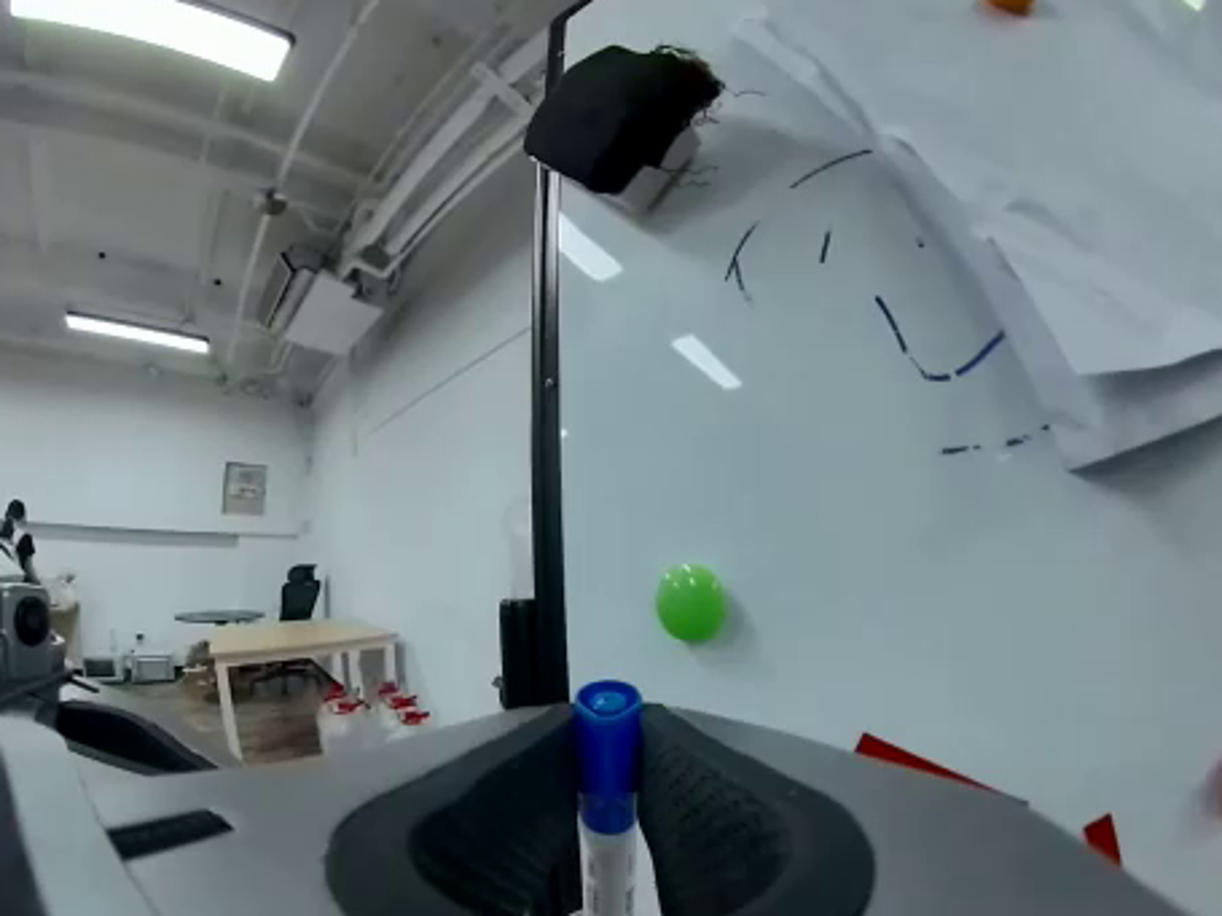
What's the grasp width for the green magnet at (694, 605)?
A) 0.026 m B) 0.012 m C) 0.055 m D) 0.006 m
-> A) 0.026 m
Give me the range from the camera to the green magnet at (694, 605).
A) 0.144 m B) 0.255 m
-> A) 0.144 m
